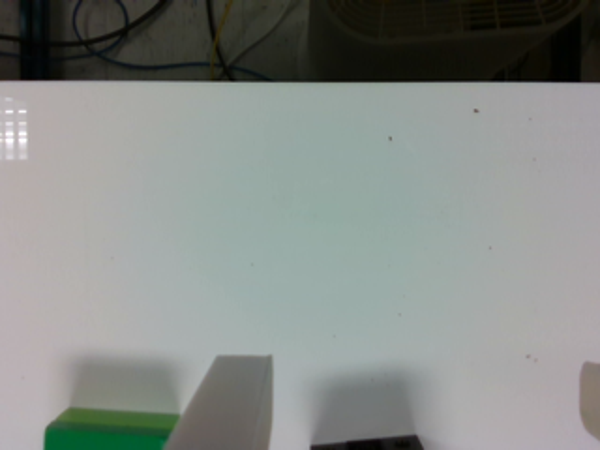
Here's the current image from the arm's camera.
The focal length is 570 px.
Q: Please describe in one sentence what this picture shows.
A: The picture shows a mostly bare white surface with a green object and a black object at its lower edge, pale gripper parts in the foreground, and cables beside a beige slatted item beyond the far edge.
Q: which one closer to camera, the green block @ <107, 432> or the spot at <267, 36>?
A: green block @ <107, 432>
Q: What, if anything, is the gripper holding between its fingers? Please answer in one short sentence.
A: The gripper does not appear to be holding anything.
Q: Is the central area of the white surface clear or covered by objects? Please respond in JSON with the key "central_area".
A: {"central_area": "clear"}
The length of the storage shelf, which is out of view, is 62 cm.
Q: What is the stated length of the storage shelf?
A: It is 62 cm.
